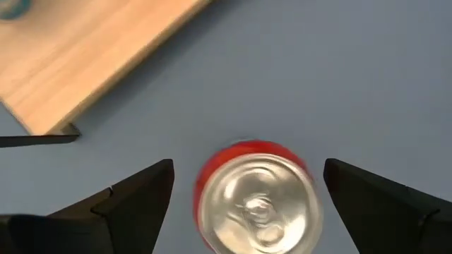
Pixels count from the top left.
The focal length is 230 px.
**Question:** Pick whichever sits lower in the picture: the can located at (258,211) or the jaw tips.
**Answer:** The can located at (258,211).

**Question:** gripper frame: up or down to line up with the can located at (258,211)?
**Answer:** Down.

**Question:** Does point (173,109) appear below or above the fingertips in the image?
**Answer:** Above.

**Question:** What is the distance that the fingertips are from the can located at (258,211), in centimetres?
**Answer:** 4 cm.

